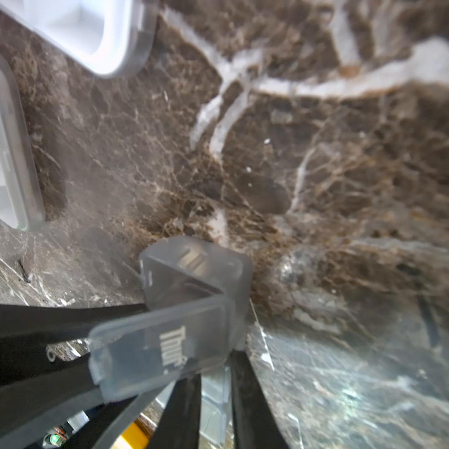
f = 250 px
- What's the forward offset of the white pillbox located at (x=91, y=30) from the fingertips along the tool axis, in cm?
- 3.7 centimeters forward.
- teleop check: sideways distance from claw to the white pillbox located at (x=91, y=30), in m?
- Looks like 0.042 meters to the left.
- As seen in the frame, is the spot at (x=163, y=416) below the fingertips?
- Yes.
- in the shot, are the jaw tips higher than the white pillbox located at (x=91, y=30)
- No.
